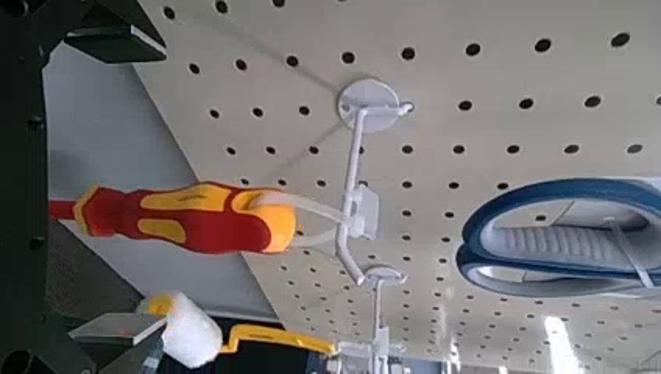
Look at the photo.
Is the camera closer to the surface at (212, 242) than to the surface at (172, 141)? Yes.
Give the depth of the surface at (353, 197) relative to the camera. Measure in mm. Roughly 141 mm.
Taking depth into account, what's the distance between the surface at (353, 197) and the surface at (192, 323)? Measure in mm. Roughly 215 mm.
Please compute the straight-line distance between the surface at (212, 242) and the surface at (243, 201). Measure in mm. Roughly 20 mm.
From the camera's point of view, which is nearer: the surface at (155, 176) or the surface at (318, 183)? The surface at (318, 183).
